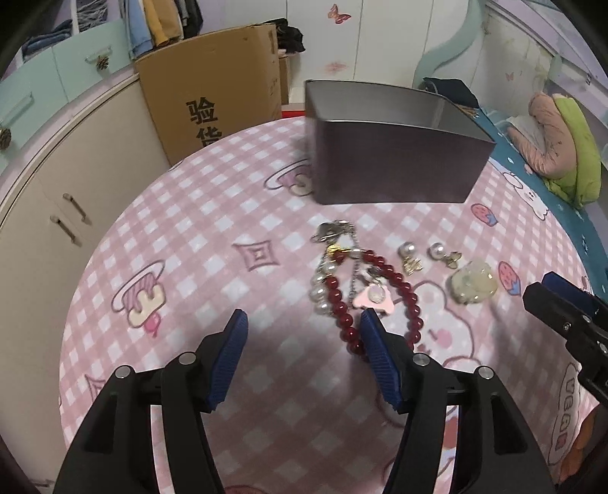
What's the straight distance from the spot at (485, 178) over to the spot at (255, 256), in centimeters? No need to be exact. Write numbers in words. twenty-six centimetres
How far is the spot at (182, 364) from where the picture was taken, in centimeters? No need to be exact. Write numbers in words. seven centimetres
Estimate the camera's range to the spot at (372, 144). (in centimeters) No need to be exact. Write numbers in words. thirteen centimetres
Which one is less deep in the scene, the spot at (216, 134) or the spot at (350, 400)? the spot at (350, 400)
